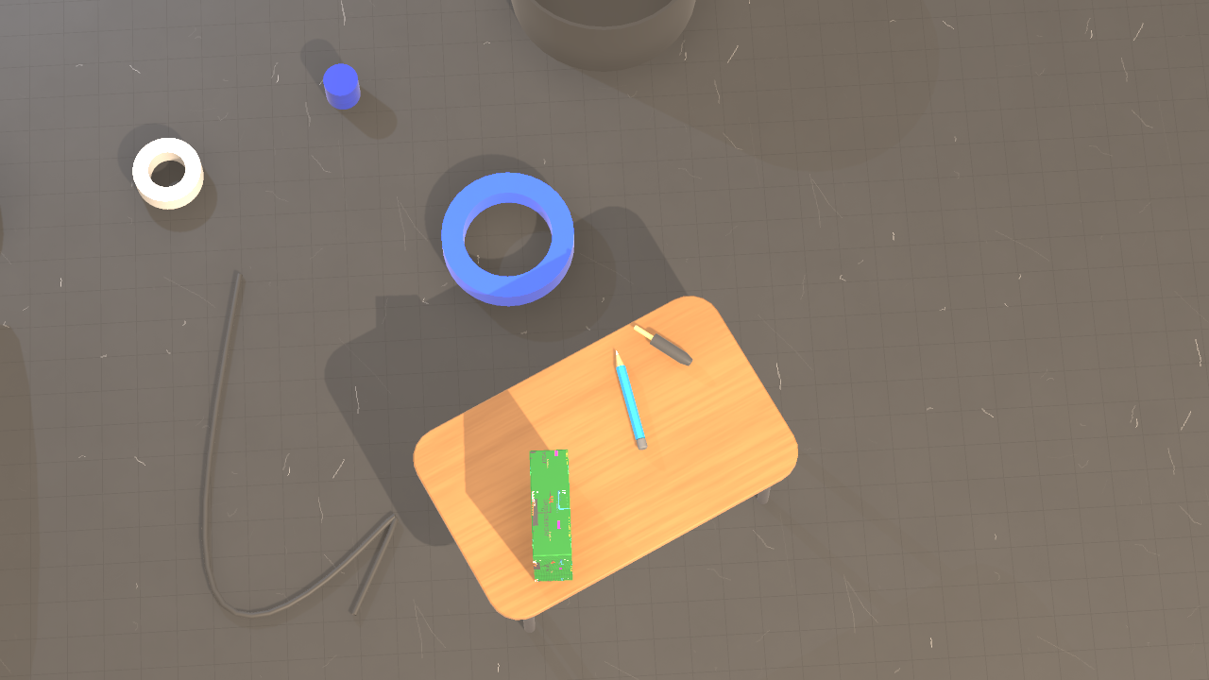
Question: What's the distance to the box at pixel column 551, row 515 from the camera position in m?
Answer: 2.43

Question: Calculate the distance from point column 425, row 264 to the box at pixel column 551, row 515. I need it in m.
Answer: 0.36

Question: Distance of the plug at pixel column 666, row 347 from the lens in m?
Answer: 2.55

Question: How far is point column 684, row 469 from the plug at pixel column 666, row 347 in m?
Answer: 0.10

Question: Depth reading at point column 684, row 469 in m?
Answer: 2.53

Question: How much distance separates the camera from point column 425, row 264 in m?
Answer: 2.70

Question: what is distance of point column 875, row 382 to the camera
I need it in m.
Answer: 2.67

